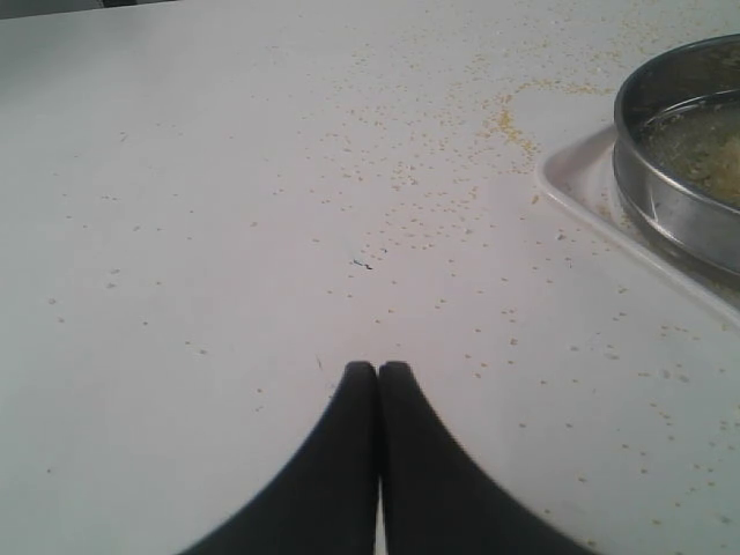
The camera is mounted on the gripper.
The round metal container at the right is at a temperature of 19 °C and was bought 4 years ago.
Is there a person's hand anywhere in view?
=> No, there's no person's hand in view.
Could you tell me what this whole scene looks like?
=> A pale tabletop is scattered with small tan and brown grains, with a denser orange-yellow patch toward the upper right. At the right edge, part of a round metal container sits on a white tray. Dark gripper fingers point in from the bottom.
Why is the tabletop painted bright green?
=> The tabletop isn't green; it's white or very pale.
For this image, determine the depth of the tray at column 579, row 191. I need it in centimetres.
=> 34.6 centimetres
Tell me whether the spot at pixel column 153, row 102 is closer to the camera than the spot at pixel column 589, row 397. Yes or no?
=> no
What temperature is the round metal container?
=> 19 °C
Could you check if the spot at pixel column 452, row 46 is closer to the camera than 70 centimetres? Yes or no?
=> yes
